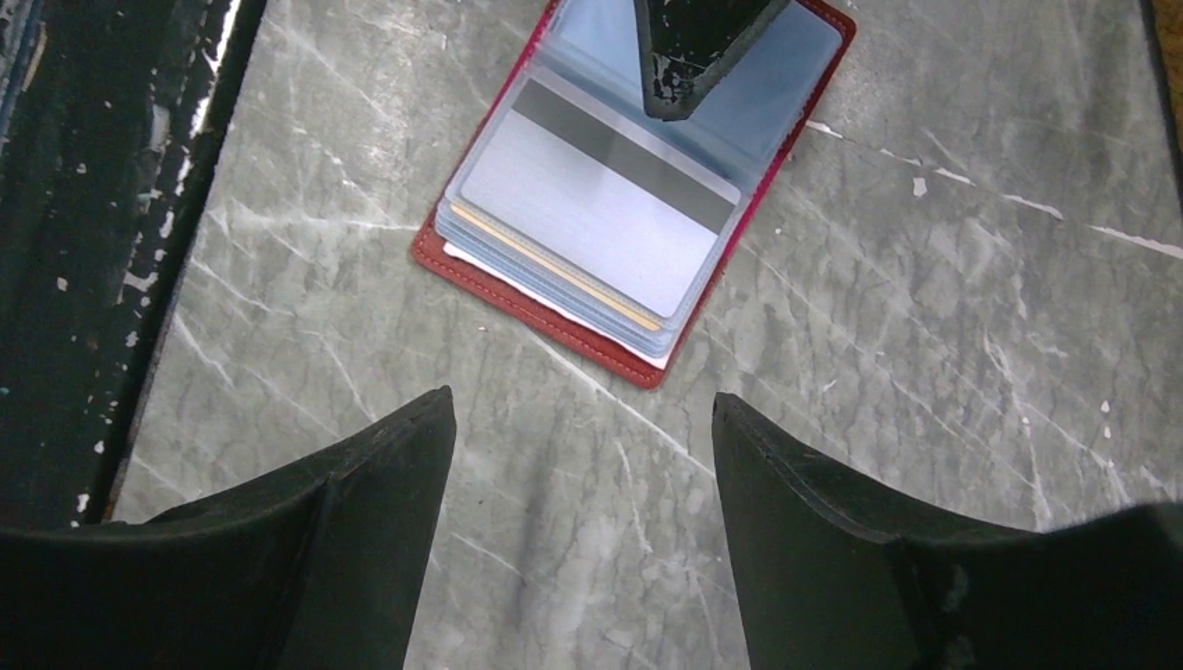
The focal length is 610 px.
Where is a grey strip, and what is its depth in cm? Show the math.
Pixel: (540, 103)
Opposite edges: (521, 93), (726, 220)
Span in pixels = √((726 - 521)² + (220 - 93)²) = 241 px
Real span ≈ 8.5 cm
Depth = focal length × real span / span in pixels = 610 × 8.5 / 241 = 21.5 cm
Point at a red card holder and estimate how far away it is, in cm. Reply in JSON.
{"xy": [479, 282], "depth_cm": 22.0}
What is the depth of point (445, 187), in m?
0.220
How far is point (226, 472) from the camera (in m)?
0.221
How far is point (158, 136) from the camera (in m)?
0.214
